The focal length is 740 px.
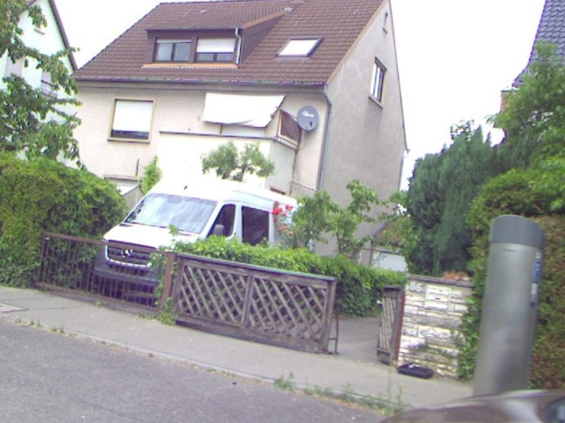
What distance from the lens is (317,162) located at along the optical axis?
24614mm

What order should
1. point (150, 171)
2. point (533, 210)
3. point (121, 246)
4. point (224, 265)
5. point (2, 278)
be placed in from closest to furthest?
1. point (533, 210)
2. point (224, 265)
3. point (121, 246)
4. point (2, 278)
5. point (150, 171)

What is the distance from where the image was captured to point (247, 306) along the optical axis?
35.3ft

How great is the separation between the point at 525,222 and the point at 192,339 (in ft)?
14.8

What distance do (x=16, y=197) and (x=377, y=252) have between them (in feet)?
50.4

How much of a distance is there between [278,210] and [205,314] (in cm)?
504

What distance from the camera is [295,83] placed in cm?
2473

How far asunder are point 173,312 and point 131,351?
2415 mm

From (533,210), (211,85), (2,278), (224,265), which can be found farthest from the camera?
(211,85)

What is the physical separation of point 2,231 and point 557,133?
9308 mm

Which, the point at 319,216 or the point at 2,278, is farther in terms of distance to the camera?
the point at 319,216

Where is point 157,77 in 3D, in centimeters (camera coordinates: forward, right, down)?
(2725, -466, -476)

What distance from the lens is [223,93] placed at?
1031 inches

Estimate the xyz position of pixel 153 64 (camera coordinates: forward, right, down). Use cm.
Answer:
(2819, -494, -538)

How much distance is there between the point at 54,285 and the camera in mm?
13278

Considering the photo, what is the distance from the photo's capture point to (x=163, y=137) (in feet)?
80.7

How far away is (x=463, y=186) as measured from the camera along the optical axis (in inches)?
443

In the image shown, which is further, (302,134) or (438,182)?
(302,134)

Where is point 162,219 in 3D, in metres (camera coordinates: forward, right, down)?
(15.54, -2.56, 0.16)

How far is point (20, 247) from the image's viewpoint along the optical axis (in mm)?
12701

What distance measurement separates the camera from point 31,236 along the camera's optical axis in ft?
41.9

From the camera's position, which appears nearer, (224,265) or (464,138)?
(224,265)

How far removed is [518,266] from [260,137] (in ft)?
56.6
